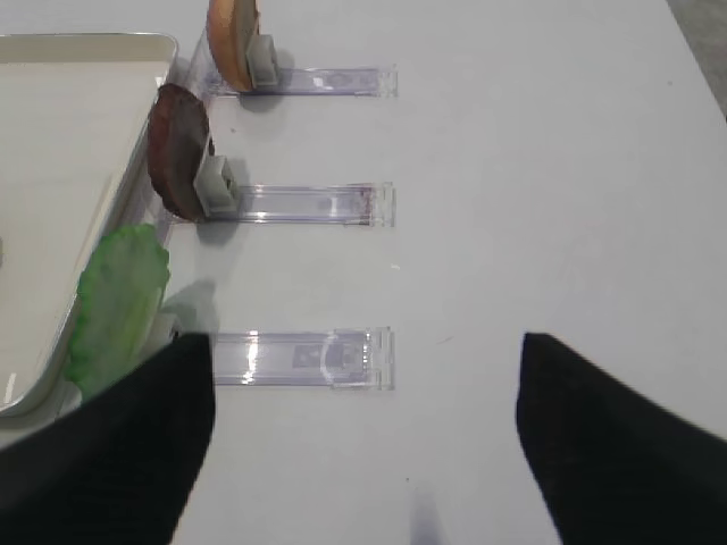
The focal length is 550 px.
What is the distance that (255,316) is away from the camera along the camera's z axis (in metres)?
0.365

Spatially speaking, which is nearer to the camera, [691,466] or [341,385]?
[691,466]

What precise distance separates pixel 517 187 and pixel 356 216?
4.93 inches

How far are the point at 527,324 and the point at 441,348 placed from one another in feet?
0.191

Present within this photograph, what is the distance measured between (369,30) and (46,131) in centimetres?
31.1

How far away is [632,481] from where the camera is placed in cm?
7.5

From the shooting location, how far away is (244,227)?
0.410 meters

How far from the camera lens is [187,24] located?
1.893 feet

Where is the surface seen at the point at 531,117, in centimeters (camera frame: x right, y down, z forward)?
(13.8, -11.6, 46.9)

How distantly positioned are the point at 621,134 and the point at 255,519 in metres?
0.390

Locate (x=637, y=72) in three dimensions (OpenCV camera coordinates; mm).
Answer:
(242, -163, 500)

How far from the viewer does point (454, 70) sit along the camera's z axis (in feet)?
1.677

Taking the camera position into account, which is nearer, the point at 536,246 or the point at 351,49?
the point at 536,246

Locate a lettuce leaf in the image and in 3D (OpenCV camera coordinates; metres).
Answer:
[117,301], at (-0.127, 0.024, 0.283)

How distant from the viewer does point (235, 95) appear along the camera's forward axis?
0.502 metres

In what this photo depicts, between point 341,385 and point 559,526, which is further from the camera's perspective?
point 341,385

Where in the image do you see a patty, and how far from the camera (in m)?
[178,150], 0.355 m

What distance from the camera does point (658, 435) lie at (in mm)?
78

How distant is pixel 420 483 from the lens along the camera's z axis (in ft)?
0.983
